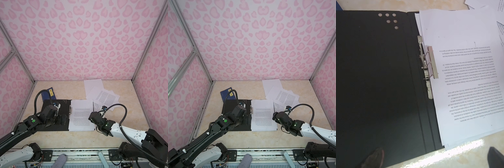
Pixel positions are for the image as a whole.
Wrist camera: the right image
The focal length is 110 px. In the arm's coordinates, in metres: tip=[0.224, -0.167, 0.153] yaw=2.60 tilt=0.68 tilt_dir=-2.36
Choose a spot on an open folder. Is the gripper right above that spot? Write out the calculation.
Open folder: pixel (350, 78)
Where the gripper would land: (420, 130)
Error right in the image ~ -0.137 m
Error up in the image ~ 0.095 m
Image right, in the arm's axes = (cos(yaw), sin(yaw)) = (cos(2.60), sin(2.60)) = (-0.857, 0.516)
Image up, in the arm's axes = (-sin(yaw), cos(yaw)) = (-0.516, -0.857)
Move = error right * image right + error up * image up = -0.137 * (-0.857, 0.516) + 0.095 * (-0.516, -0.857) = (0.068, -0.152) m
Goal = tip + move = (0.224, -0.167) + (0.068, -0.152) = (0.292, -0.319) m
Distance to move = sqrt(0.068**2 + (-0.152)**2) = 0.167 m
Lined up (within 0.02 m)? 0.167 >= 0.02, so no
